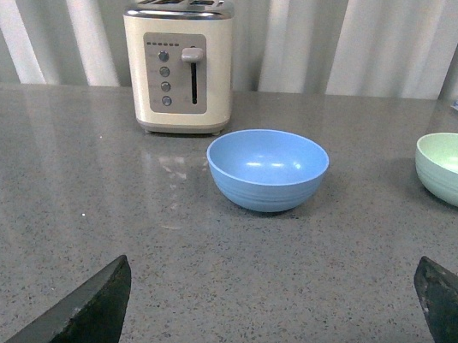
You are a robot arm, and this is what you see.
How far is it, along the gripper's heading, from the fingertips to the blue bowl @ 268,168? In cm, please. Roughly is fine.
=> 32 cm.
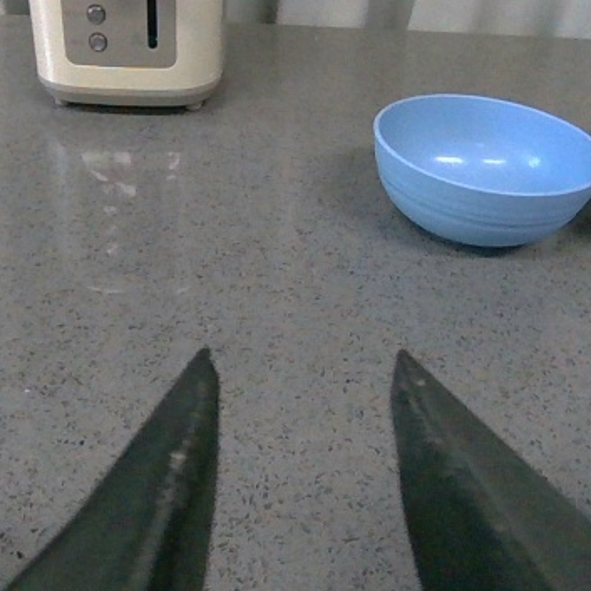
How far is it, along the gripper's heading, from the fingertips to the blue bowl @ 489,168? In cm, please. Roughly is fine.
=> 33 cm.
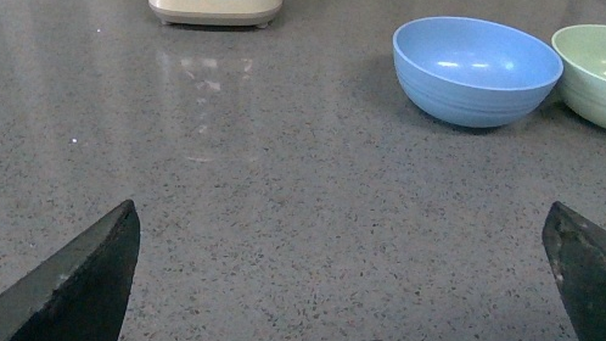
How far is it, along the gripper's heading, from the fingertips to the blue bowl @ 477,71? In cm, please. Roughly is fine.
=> 33 cm.
